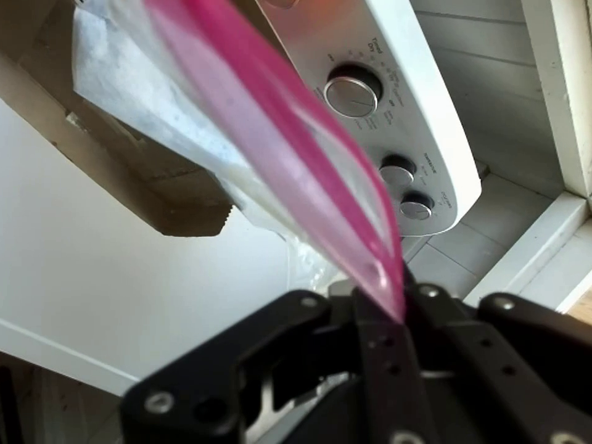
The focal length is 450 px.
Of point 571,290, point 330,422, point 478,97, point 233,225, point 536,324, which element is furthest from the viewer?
point 478,97

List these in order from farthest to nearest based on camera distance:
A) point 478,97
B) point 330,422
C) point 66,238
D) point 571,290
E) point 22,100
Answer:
point 478,97, point 571,290, point 66,238, point 22,100, point 330,422

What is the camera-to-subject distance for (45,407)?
144.0 cm

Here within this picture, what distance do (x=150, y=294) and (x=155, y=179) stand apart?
28.9cm

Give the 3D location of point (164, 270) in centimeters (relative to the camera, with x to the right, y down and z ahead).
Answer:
(-19.2, 7.1, 65.8)

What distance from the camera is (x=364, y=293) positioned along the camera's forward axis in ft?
0.41

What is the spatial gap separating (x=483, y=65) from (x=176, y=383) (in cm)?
88.9

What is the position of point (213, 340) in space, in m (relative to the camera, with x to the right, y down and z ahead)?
(-0.019, 0.027, 0.104)

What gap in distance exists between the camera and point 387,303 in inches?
4.77

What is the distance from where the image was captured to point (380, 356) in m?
0.09

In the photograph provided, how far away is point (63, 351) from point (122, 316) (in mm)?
90

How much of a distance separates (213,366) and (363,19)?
447 mm

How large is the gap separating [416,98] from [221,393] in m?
0.50

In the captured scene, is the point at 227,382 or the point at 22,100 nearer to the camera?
the point at 227,382

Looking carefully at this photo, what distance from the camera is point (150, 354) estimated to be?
28.01 inches

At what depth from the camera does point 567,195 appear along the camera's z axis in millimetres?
849

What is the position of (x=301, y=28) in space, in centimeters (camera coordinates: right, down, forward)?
(0.6, -21.1, 49.2)

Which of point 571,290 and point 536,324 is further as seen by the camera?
point 571,290

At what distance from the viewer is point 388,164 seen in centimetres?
63.7

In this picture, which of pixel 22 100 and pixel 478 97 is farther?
pixel 478 97

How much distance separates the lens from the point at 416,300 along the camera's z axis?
4.87 inches

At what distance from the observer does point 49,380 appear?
1.53m

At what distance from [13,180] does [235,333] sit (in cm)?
51.2
